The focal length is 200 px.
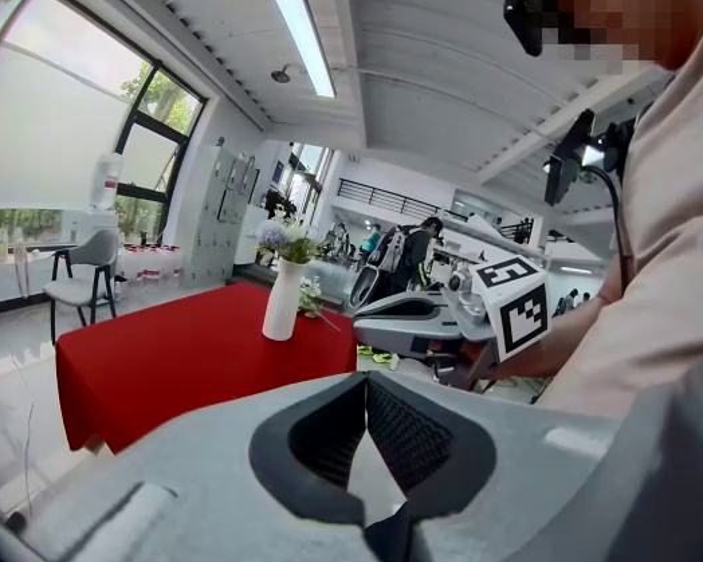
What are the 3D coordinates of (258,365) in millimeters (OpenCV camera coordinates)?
(-225, 203, 452)

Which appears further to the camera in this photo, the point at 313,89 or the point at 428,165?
the point at 428,165

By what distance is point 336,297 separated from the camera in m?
3.525

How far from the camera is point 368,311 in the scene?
0.218 metres

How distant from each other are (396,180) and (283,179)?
3240mm

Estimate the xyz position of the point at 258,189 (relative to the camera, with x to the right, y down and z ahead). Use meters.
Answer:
(-1.861, -1.779, 3.637)

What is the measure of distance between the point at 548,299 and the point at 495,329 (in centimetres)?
6.0

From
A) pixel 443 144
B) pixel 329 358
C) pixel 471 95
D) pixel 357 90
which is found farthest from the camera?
pixel 443 144

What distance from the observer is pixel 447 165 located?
2.875 meters

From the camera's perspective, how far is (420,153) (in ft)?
9.481

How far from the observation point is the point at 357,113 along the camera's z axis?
81.31 inches

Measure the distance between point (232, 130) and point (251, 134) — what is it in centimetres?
48.0

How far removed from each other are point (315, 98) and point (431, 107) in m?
1.542

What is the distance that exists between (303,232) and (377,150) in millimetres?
3232

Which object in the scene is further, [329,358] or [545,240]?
[545,240]

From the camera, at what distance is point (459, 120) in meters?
1.782

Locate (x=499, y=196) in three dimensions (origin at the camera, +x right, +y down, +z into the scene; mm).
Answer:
(2509, -1440, 2775)

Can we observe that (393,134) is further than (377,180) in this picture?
No

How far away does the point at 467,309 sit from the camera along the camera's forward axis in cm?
17.4

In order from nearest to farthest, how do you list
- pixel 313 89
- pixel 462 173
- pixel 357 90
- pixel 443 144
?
pixel 357 90, pixel 313 89, pixel 443 144, pixel 462 173

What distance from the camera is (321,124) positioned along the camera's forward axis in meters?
2.831

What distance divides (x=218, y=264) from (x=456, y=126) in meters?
3.797

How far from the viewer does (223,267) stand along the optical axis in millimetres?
2942
